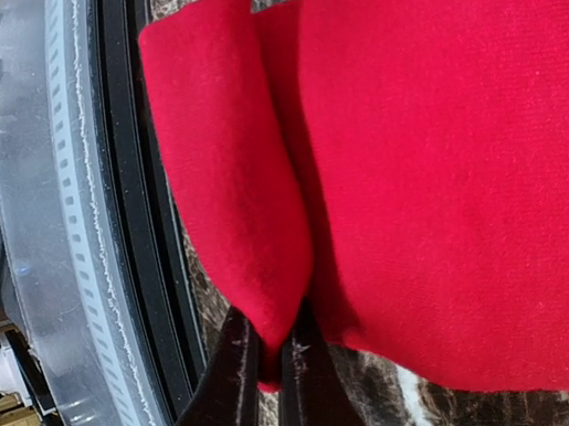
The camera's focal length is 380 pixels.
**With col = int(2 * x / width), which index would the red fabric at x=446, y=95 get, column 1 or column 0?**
Column 1

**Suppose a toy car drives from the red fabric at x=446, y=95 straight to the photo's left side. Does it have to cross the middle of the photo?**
Yes

